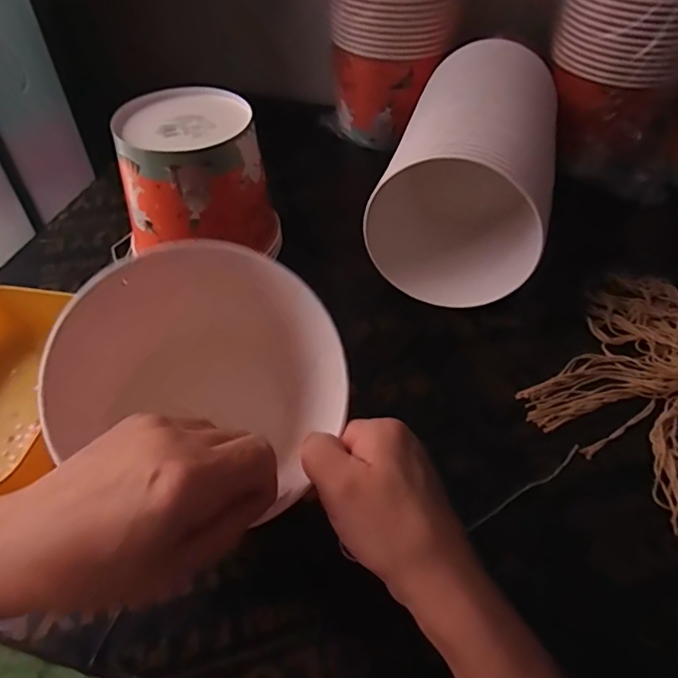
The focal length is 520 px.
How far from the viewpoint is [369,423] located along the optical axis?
0.938 ft

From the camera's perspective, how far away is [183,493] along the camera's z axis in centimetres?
21.0

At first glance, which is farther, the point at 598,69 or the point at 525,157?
the point at 598,69

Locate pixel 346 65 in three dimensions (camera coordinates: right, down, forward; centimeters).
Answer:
(0.9, -35.4, 67.2)

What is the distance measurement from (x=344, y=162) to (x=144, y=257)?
1.639 feet

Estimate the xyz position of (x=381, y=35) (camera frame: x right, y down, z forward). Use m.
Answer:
(0.052, -0.372, 0.639)

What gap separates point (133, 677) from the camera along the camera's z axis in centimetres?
32.6

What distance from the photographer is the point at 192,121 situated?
50.6 centimetres

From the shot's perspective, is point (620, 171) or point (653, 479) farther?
point (620, 171)

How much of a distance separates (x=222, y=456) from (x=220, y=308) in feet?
0.477

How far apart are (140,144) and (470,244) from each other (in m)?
0.353

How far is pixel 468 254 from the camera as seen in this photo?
58.6cm

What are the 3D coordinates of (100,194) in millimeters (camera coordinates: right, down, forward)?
(-311, -188, 676)

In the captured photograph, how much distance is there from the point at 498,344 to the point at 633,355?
5.05 inches

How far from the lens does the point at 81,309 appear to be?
288mm

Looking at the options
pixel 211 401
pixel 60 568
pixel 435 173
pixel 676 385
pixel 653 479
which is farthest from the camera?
pixel 435 173

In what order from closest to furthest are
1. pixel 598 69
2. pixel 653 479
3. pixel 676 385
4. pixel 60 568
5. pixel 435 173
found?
pixel 60 568 → pixel 653 479 → pixel 676 385 → pixel 435 173 → pixel 598 69

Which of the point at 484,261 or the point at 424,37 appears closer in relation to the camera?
the point at 484,261

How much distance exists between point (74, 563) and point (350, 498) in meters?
0.118

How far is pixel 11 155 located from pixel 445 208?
655 millimetres

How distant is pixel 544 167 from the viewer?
20.71 inches

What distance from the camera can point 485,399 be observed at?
461 millimetres

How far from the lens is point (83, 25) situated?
0.676 metres
